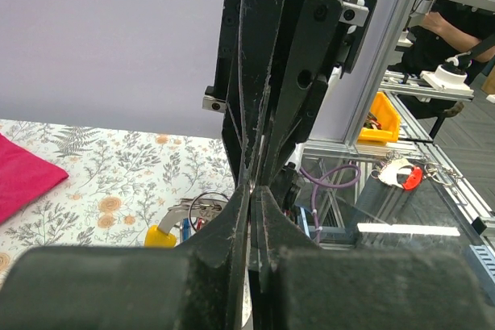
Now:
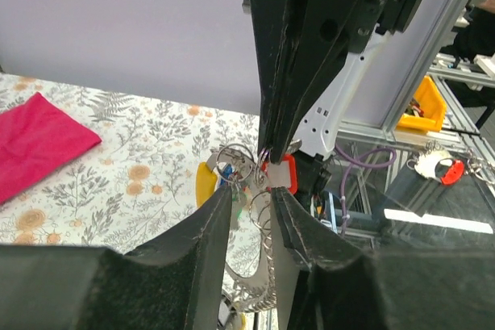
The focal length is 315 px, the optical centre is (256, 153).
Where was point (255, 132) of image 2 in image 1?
[225, 156]
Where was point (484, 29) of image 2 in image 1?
[426, 47]
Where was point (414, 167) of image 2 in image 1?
[378, 176]
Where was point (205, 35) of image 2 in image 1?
[169, 66]
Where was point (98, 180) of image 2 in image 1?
[67, 215]
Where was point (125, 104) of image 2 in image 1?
[91, 137]
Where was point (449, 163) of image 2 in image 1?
[409, 170]
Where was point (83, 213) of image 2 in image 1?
hidden
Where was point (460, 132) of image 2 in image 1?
[416, 141]
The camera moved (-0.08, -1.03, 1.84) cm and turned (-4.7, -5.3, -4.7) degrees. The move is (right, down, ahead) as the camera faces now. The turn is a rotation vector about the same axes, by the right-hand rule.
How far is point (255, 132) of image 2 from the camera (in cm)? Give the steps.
Match in image 1: (225, 156)
Lens distortion: small
With the camera's turn undone = (225, 156) rotated by (4.7, 5.3, 4.7) degrees = (255, 129)
Parallax in y = 129 - 132 = -3 px, too small to triangulate
Depth ≈ 73.2 cm
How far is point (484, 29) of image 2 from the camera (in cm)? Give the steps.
Match in image 1: (426, 47)
Lens distortion: small
With the camera's turn undone = (426, 47) rotated by (4.7, 5.3, 4.7) degrees = (482, 27)
Parallax in x = 482 - 484 = -2 px, too small to triangulate
Depth ≈ 135.7 cm
